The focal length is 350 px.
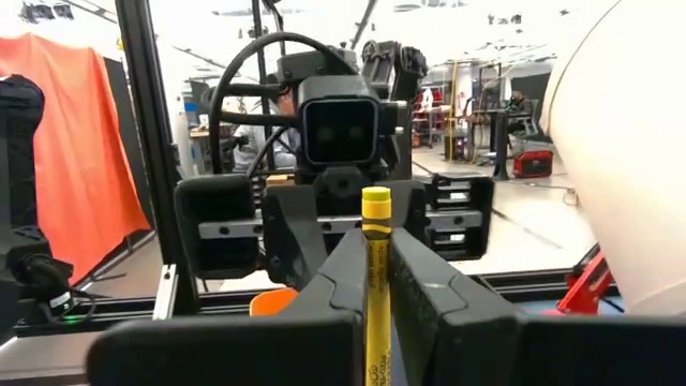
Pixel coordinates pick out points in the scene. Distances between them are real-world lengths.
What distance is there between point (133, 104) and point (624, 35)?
21.79 inches

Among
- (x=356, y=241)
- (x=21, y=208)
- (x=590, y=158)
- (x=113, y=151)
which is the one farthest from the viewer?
(x=113, y=151)

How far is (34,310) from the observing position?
0.551 meters

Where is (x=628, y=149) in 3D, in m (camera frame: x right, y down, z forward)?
(0.189, -0.028, 0.228)

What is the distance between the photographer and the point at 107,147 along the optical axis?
9.992 feet

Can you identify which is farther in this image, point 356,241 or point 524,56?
point 524,56

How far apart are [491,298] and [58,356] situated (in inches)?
26.25

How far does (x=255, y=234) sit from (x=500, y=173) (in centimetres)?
503.8

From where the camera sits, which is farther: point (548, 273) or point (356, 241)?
point (548, 273)

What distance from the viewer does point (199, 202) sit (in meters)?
0.191

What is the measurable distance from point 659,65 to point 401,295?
0.235 m

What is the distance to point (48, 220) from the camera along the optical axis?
229.4 cm

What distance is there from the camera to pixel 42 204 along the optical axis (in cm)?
226.3

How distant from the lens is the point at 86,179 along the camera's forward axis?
2.720m

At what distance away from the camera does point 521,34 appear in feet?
15.145

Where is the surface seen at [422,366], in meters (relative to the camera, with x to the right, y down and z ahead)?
(0.017, 0.037, 0.073)

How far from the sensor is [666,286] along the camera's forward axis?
0.213m

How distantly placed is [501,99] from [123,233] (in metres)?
4.792

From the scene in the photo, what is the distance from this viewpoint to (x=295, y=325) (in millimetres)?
35

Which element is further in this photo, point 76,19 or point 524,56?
point 524,56

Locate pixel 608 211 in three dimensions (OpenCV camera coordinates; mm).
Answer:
(198, 15, 257)

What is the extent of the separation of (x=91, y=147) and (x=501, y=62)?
4826 mm

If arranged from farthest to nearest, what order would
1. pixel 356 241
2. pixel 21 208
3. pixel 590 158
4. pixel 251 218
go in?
pixel 21 208
pixel 590 158
pixel 251 218
pixel 356 241
